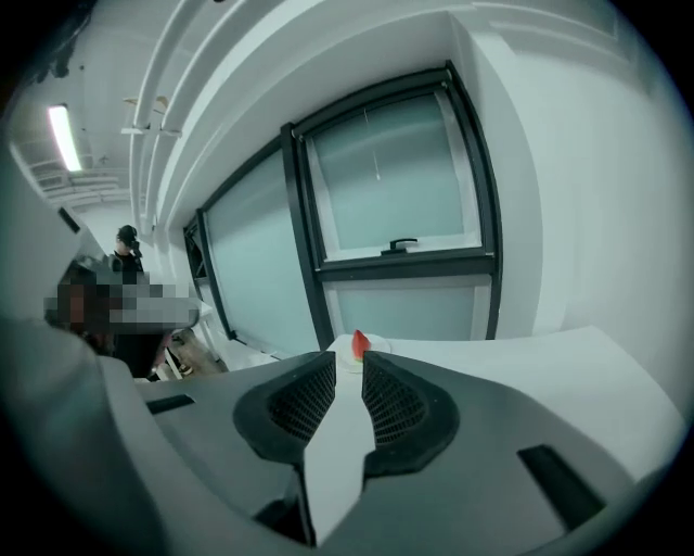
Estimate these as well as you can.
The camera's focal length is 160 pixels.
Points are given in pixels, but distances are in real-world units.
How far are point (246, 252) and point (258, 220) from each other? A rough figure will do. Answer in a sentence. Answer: I get 13 inches.
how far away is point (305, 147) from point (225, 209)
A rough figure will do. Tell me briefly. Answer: Around 43 inches.
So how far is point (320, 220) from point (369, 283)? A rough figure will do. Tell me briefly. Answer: Roughly 17 inches.
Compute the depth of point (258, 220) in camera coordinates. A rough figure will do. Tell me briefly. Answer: Close to 43 inches.
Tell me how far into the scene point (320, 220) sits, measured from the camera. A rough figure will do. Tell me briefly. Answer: Close to 34 inches.
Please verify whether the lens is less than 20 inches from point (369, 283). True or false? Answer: false
